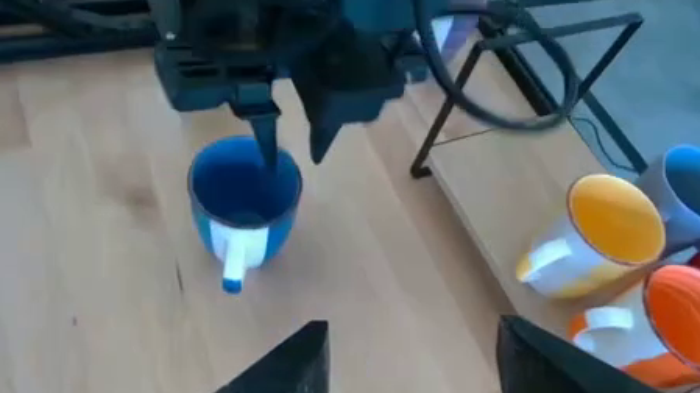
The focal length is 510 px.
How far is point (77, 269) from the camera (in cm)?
43.2
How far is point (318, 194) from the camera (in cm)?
52.4
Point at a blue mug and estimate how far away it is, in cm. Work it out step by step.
Position in the image: (243, 195)
Endpoints: (222, 141), (273, 256)
Apparent size = sqrt((273 - 222)**2 + (256 - 141)**2) = 126 px
Physical size ~ 10.0 cm
Depth = focal length * physical size / apparent size = 510 * 10.0 / 126 = 40.5 cm
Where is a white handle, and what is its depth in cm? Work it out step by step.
Position in the image: (551, 251)
Endpoints: (528, 268), (567, 241)
Apparent size = sqrt((567 - 528)**2 + (268 - 241)**2) = 47 px
Physical size ~ 3.6 cm
Depth = focal length * physical size / apparent size = 510 * 3.6 / 47 = 39.1 cm
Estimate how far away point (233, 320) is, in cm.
44.3
